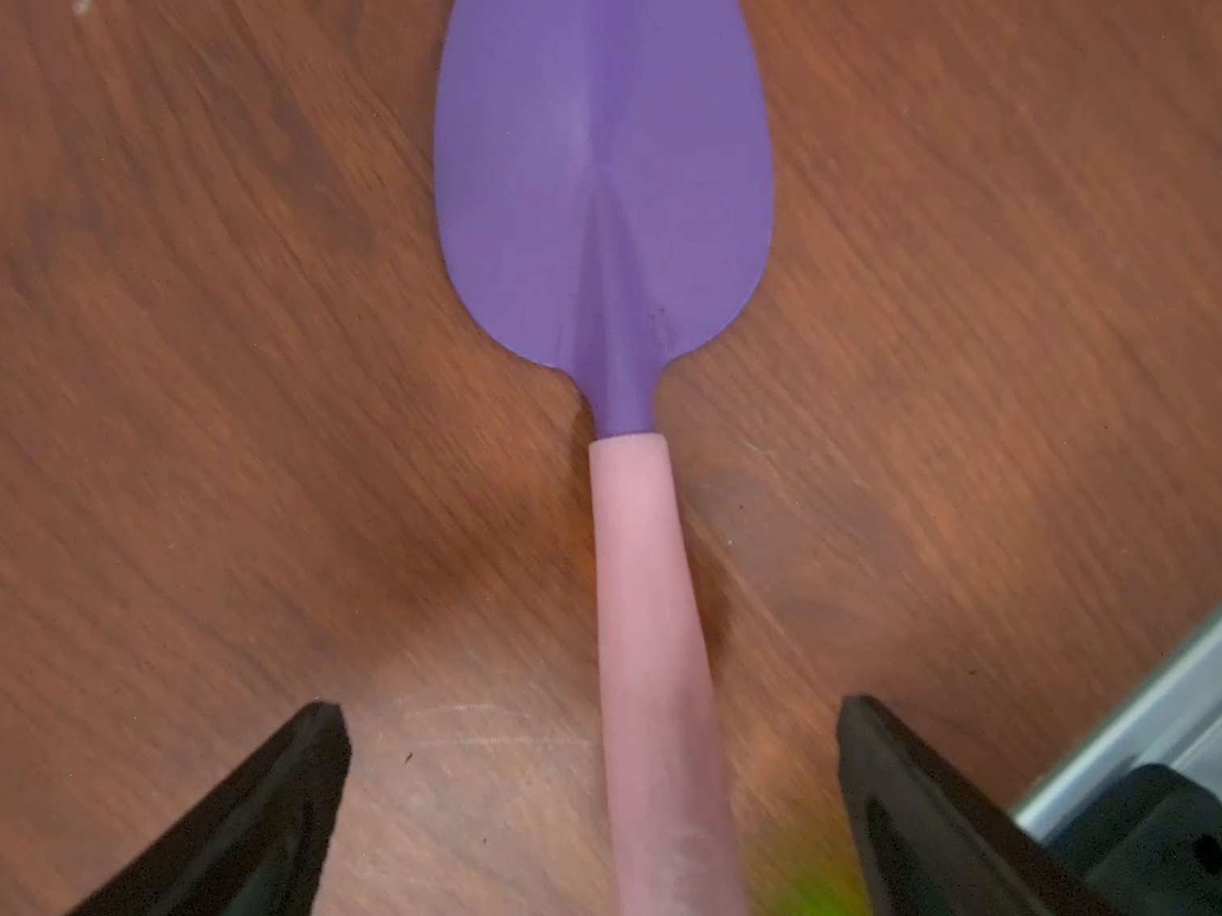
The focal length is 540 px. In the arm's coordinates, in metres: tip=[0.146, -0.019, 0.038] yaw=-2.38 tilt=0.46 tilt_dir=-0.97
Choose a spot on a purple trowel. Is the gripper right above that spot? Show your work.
Purple trowel: at (605, 183)
Where the gripper would land: (595, 695)
Gap right in the image ~ 0.003 m
Gap up in the image ~ 0.103 m
Image right, in the arm's axes = (cos(yaw), sin(yaw)) = (cos(-2.38), sin(-2.38)) = (-0.724, -0.690)
Image up, in the arm's axes = (-sin(yaw), cos(yaw)) = (0.690, -0.724)
Move = gap right * image right + gap up * image up = 0.003 * (-0.724, -0.690) + 0.103 * (0.690, -0.724) = (0.069, -0.077) m
Goal = tip + move = (0.146, -0.019) + (0.069, -0.077) = (0.215, -0.096) m
Distance to move = sqrt(0.069**2 + (-0.077)**2) = 0.103 m
Lined up (within 0.02 m)? 0.103 >= 0.02, so no
